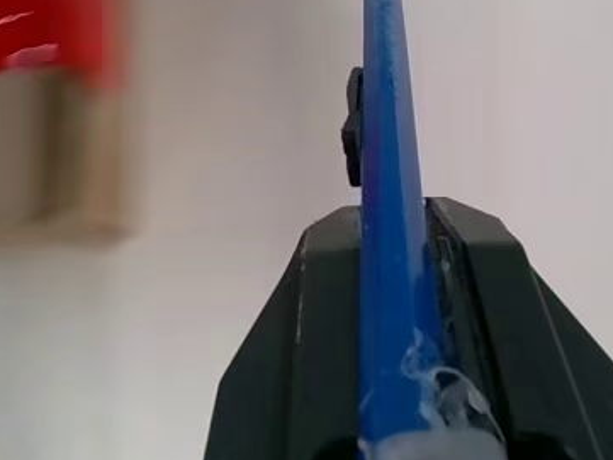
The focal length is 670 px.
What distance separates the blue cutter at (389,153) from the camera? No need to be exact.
As far as I can tell, the blue cutter at (389,153) is 80 millimeters from the camera.
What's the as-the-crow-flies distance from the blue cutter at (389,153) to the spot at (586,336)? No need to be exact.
The vector from the blue cutter at (389,153) to the spot at (586,336) has a length of 30 millimeters.
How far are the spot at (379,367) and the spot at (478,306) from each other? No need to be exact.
Straight-line distance, the spot at (379,367) to the spot at (478,306): 13 millimeters.
